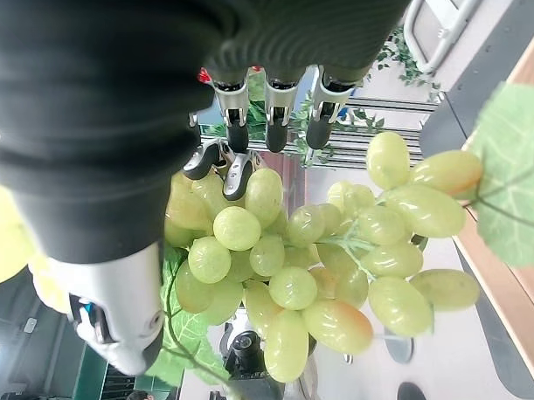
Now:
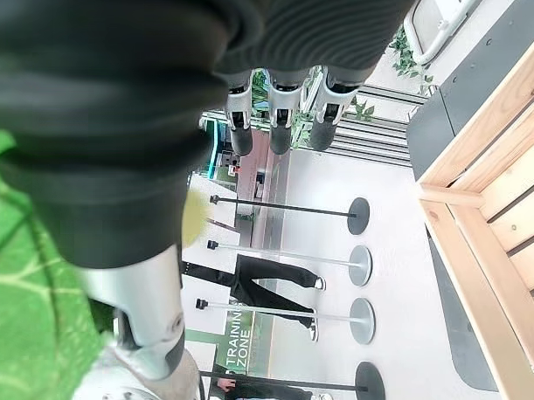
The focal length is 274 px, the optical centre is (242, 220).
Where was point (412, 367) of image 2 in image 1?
[458, 383]
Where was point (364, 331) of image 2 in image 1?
[402, 348]
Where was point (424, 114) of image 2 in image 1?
[435, 120]
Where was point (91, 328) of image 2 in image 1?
moved
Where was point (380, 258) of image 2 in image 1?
hidden
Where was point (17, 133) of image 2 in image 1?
on the gripper
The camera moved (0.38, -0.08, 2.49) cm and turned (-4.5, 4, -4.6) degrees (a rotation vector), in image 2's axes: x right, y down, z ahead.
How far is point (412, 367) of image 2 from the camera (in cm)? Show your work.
Match in image 1: (458, 383)
Lens distortion: small
With the camera's turn undone = (458, 383) rotated by (4.5, -4, 4.6) degrees = (409, 363)
Disparity in y = 363 − 367 = -4 px, too small to triangulate
Depth by eye ≈ 143.8 cm
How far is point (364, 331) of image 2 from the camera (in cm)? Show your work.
Match in image 1: (402, 348)
Lens distortion: small
With the camera's turn undone = (402, 348) rotated by (4.5, -4, 4.6) degrees = (364, 329)
Disparity in y = 329 − 331 = -2 px, too small to triangulate
Depth by eye ≈ 182.1 cm
